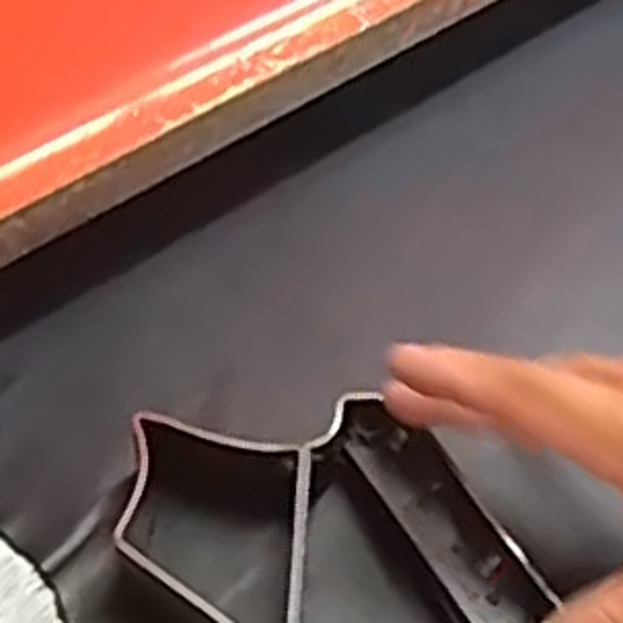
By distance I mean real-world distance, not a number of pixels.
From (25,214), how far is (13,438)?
8.2 cm

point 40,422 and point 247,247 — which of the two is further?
point 247,247

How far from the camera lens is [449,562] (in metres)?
0.39

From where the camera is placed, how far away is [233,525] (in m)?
0.42

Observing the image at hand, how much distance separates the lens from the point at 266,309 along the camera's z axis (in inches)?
18.77

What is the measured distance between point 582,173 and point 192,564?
25.1cm

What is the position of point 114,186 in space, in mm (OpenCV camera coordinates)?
(-75, -47, 448)

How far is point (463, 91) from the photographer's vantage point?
56.6cm

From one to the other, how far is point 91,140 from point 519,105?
211mm

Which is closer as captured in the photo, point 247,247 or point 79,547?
point 79,547

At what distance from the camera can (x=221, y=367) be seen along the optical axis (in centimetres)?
45.5

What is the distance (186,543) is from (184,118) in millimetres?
163

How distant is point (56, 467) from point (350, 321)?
0.13 m

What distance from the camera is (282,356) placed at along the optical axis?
1.506 feet

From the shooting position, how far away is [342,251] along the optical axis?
0.49 metres

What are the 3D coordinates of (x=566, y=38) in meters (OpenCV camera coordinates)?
(0.128, -0.137, 0.609)

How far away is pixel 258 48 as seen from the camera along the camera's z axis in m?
0.49

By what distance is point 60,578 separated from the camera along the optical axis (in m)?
0.39

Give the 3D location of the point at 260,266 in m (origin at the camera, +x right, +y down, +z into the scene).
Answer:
(-0.022, -0.018, 0.493)

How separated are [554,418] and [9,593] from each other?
188 millimetres
